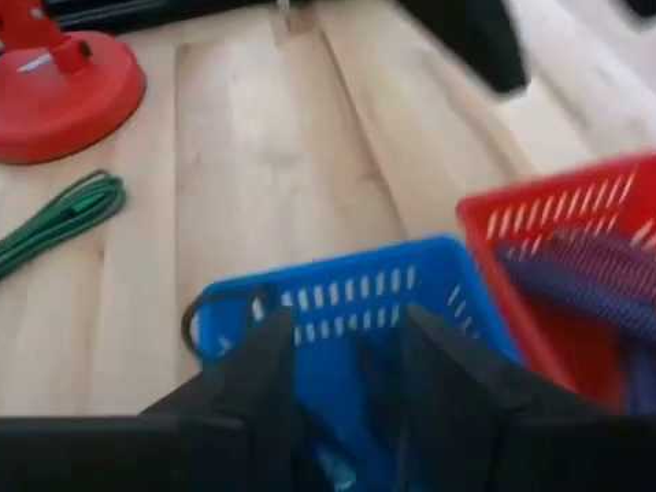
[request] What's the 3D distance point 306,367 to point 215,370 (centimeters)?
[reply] They're about 15.2cm apart.
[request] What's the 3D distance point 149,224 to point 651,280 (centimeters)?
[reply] They're about 26.9cm apart.
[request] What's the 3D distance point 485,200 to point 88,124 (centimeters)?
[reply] They're about 28.9cm apart.
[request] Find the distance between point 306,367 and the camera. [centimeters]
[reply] Approximately 21.6cm.
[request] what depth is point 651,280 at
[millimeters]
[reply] Approximately 191mm.
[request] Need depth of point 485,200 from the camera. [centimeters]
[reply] 20.2cm from the camera.
